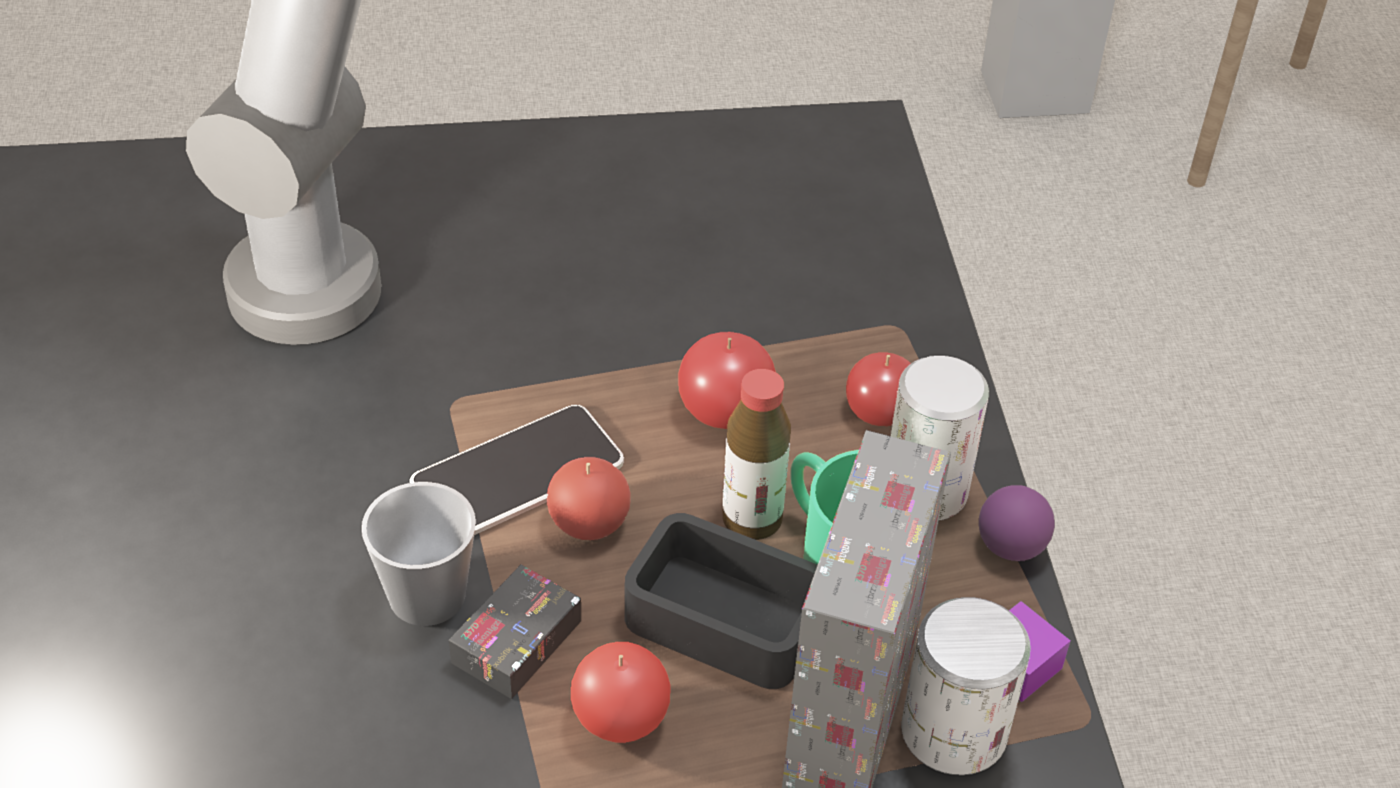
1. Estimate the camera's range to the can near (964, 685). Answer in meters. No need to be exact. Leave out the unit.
1.2
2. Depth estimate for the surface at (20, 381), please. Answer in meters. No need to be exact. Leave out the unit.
1.5
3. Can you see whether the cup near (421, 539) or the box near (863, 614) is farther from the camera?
cup
